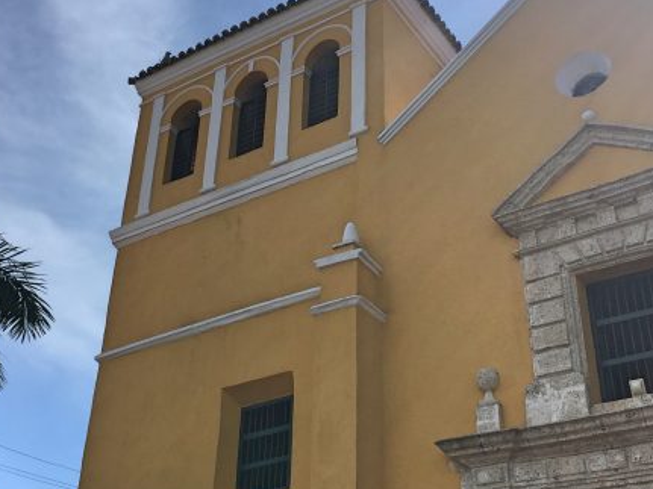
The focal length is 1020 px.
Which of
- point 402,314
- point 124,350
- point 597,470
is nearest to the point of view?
point 597,470

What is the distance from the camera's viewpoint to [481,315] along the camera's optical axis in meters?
9.74

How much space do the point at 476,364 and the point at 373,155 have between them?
3.12 metres

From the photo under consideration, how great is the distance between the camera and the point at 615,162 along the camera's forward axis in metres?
9.68

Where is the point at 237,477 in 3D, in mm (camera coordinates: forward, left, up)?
(10667, 937, -2445)

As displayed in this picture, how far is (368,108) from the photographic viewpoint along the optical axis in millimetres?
12111

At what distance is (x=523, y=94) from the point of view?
10.8 metres

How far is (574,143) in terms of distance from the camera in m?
9.95

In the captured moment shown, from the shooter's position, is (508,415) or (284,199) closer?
(508,415)

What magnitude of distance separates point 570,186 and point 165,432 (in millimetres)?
5043

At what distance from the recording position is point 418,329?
1010 centimetres

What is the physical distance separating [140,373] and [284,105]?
382 cm

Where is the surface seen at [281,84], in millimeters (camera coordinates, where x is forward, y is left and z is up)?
(13180, 588, 2066)

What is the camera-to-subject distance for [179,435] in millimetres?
11097

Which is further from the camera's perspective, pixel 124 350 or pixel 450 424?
pixel 124 350

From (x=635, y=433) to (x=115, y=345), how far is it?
6.51 m

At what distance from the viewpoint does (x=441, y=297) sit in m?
10.1

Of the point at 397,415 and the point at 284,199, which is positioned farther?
the point at 284,199

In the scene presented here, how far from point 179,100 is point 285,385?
17.4 ft

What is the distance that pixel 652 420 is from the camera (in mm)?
8149

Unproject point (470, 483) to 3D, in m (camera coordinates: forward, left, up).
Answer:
(8.93, -1.24, -2.07)

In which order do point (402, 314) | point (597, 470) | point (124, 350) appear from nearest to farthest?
point (597, 470) < point (402, 314) < point (124, 350)

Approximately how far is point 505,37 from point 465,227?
2.37 metres
